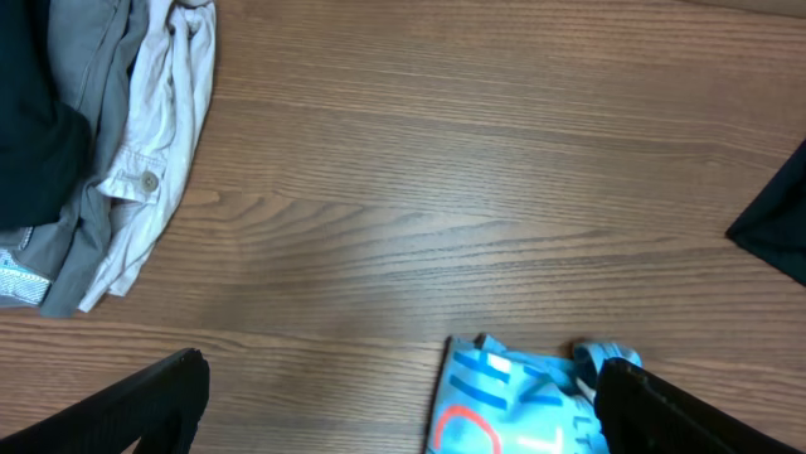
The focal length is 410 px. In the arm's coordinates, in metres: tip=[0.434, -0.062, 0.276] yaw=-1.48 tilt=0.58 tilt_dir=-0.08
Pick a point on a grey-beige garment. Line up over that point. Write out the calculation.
Grey-beige garment: at (96, 29)
Going straight down, the gripper lands at: (368, 301)
Error right in the image ≈ -0.202 m
Error up in the image ≈ 0.196 m
Image right, in the arm's axes = (cos(yaw), sin(yaw)) = (cos(-1.48), sin(-1.48)) = (0.091, -0.996)
Image up, in the arm's axes = (-sin(yaw), cos(yaw)) = (0.996, 0.091)
Move = error right * image right + error up * image up = -0.202 * (0.091, -0.996) + 0.196 * (0.996, 0.091) = (0.177, 0.219) m
Goal = tip + move = (0.434, -0.062) + (0.177, 0.219) = (0.611, 0.157) m
Length of the move = sqrt(0.177^2 + 0.219^2) = 0.282 m
Lined up before moving (within 0.02 m)? 0.282 >= 0.02, so no
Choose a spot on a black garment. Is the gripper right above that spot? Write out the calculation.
Black garment: at (43, 128)
Going straight down, the gripper lands at: (368, 301)
Error right in the image ≈ -0.213 m
Error up in the image ≈ 0.114 m
Image right, in the arm's axes = (cos(yaw), sin(yaw)) = (cos(-1.48), sin(-1.48)) = (0.091, -0.996)
Image up, in the arm's axes = (-sin(yaw), cos(yaw)) = (0.996, 0.091)
Move = error right * image right + error up * image up = -0.213 * (0.091, -0.996) + 0.114 * (0.996, 0.091) = (0.094, 0.223) m
Goal = tip + move = (0.434, -0.062) + (0.094, 0.223) = (0.528, 0.161) m
Length of the move = sqrt(0.094^2 + 0.223^2) = 0.242 m
Lined up (within 0.02 m)? 0.242 >= 0.02, so no
